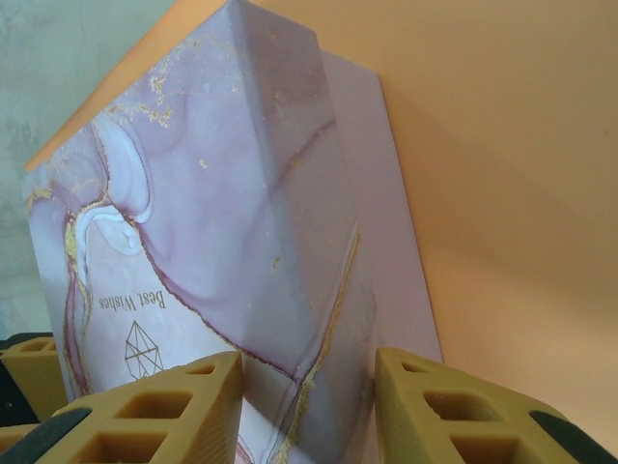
### does the gripper need to shift right to line up with the box at pixel x=222, y=193
Answer yes or no.
No

### Can you tell how far the box at pixel x=222, y=193 is from the camera? Round it.
8 centimetres

### For alignment with the box at pixel x=222, y=193, how much vertical motion in the tool frame does the gripper need? Round it.
4 centimetres up

